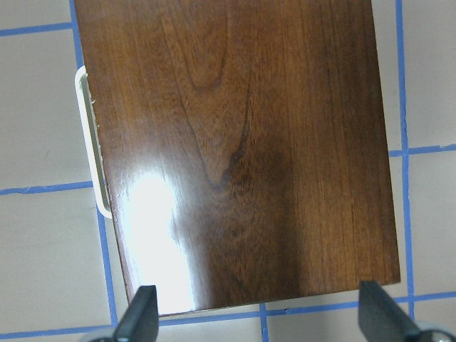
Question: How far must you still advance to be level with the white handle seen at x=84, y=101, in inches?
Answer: roughly 9.2 inches

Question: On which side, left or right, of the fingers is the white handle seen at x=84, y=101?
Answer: left

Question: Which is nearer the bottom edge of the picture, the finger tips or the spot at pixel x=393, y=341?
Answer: the spot at pixel x=393, y=341

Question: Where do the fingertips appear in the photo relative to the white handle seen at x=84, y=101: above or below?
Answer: below

